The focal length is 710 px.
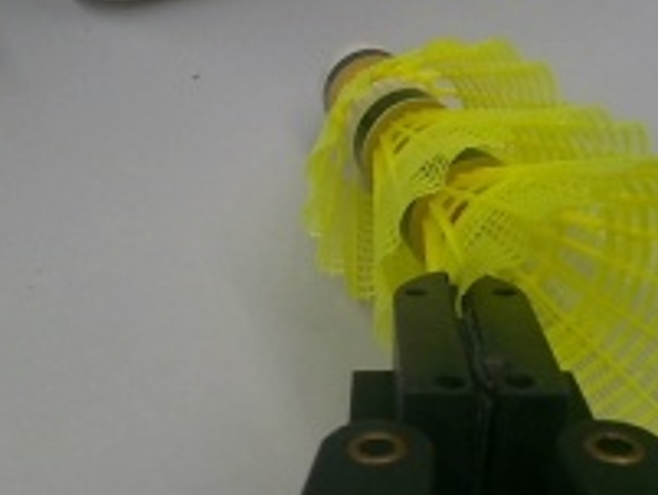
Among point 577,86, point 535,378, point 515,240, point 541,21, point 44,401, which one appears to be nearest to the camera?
point 535,378

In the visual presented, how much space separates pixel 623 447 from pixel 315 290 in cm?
11.3

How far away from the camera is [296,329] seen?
0.557 ft

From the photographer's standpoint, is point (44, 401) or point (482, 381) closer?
point (482, 381)

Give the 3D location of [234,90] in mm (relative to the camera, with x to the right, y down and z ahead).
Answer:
(-30, -51, 237)

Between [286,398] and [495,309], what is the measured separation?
7.3cm

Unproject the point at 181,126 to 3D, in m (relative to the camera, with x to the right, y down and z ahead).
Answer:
(-0.044, -0.037, 0.225)

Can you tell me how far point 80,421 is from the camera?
0.16 m

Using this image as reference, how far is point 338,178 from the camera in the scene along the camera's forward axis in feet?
0.57

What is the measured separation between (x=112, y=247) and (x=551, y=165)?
118 mm

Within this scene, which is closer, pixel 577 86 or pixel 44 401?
pixel 44 401

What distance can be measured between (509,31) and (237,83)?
9.7 centimetres

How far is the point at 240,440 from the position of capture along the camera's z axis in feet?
0.49

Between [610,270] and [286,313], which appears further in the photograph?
[286,313]

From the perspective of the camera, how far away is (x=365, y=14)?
0.26m

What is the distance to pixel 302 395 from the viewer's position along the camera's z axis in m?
0.16

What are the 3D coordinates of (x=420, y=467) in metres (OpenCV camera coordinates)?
(0.009, 0.021, 0.068)

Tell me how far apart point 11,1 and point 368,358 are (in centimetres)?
21.1

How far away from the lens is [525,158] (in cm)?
14.3

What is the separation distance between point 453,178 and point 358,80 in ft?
0.17

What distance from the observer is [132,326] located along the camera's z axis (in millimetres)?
174

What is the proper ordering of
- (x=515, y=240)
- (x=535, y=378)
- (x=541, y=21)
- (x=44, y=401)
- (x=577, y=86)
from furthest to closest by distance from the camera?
(x=541, y=21), (x=577, y=86), (x=44, y=401), (x=515, y=240), (x=535, y=378)

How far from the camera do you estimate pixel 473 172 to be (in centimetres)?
13.8
